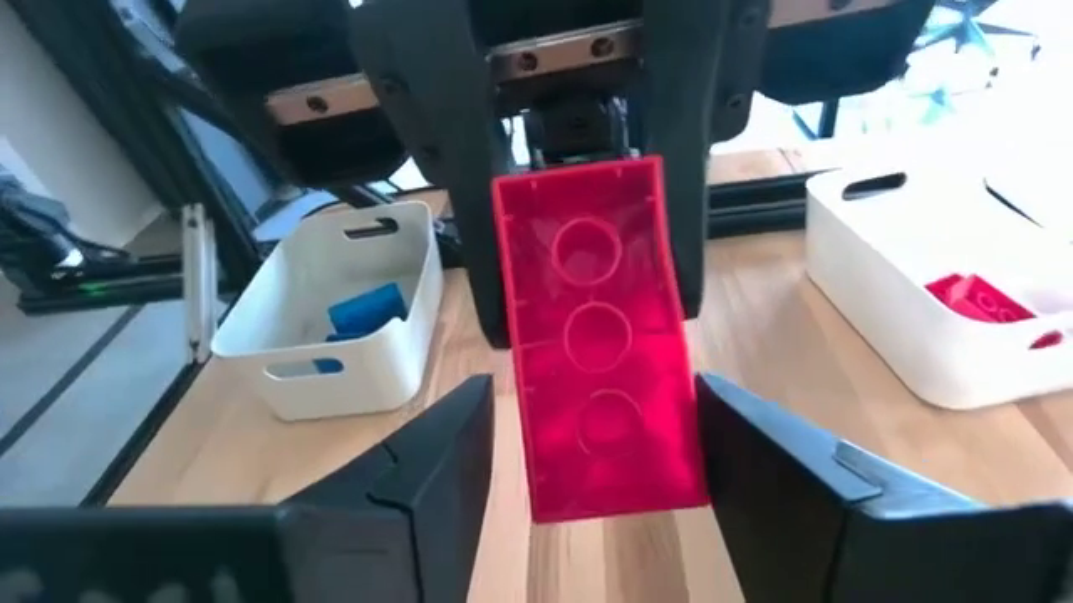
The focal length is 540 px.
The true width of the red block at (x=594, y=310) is 3.2 centimetres.
